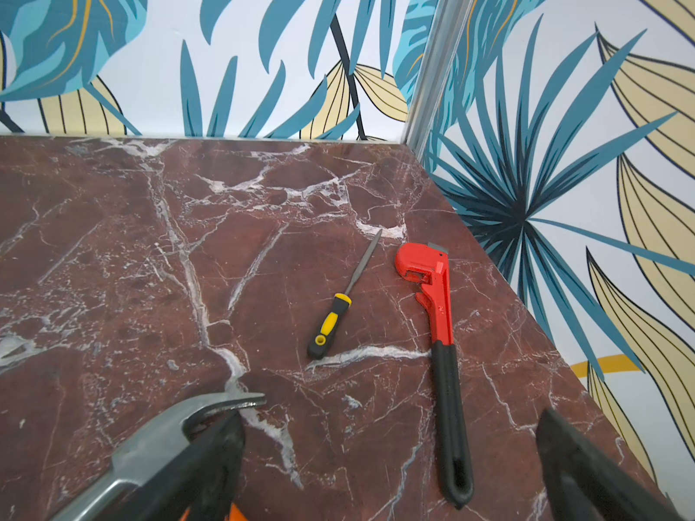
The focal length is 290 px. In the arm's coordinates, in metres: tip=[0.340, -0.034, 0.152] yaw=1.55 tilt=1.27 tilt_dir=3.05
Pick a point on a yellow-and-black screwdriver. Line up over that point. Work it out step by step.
Yellow-and-black screwdriver: pixel (319, 346)
Spot straight below the gripper: (339, 500)
Offset right in the picture ~ -0.030 m
Offset up in the picture ~ 0.089 m
Picture right, in the arm's axes = (cos(yaw), sin(yaw)) = (cos(1.55), sin(1.55)) = (0.021, 1.000)
Picture up, in the arm's axes = (-sin(yaw), cos(yaw)) = (-1.000, 0.021)
Move = offset right * picture right + offset up * picture up = -0.030 * (0.021, 1.000) + 0.089 * (-1.000, 0.021) = (-0.090, -0.028) m
New position = tip + move = (0.340, -0.034) + (-0.090, -0.028) = (0.250, -0.062) m
Distance to move = sqrt((-0.090)**2 + (-0.028)**2) = 0.094 m
Lined up before moving (within 0.02 m)? 0.094 >= 0.02, so no
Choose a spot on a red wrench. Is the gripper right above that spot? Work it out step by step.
Red wrench: pixel (420, 261)
Spot straight below the gripper: (339, 500)
Offset right in the picture ~ 0.059 m
Offset up in the picture ~ 0.191 m
Picture right, in the arm's axes = (cos(yaw), sin(yaw)) = (cos(1.55), sin(1.55)) = (0.021, 1.000)
Picture up, in the arm's axes = (-sin(yaw), cos(yaw)) = (-1.000, 0.021)
Move = offset right * picture right + offset up * picture up = 0.059 * (0.021, 1.000) + 0.191 * (-1.000, 0.021) = (-0.190, 0.063) m
New position = tip + move = (0.340, -0.034) + (-0.190, 0.063) = (0.150, 0.029) m
Distance to move = sqrt((-0.190)**2 + 0.063**2) = 0.200 m
Lined up (within 0.02 m)? 0.200 >= 0.02, so no
